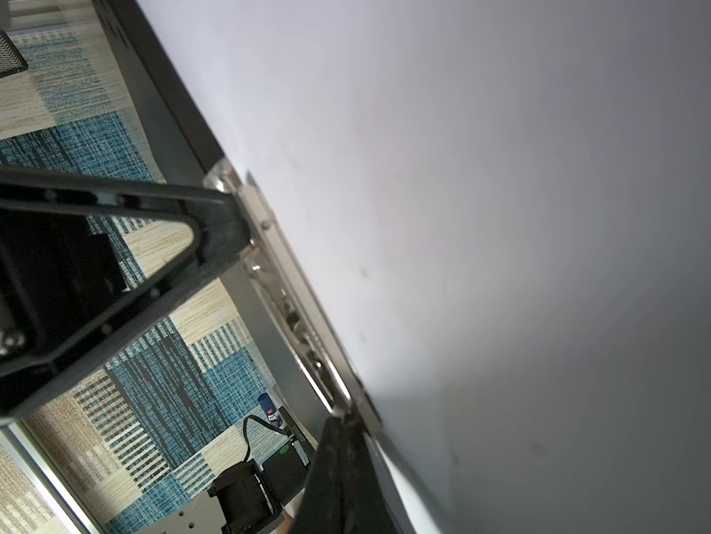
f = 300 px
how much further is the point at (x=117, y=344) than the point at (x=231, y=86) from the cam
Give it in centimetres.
2.9 centimeters.
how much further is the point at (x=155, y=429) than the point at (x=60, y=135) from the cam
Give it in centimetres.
9.9 centimeters.
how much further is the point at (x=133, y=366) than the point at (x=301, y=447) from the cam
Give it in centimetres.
16.2 centimeters.
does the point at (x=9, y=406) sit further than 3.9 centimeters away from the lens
Yes.
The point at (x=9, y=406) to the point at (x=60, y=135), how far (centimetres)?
69.7 centimeters.
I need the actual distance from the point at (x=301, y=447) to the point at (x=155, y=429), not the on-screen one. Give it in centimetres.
40.6 centimeters.
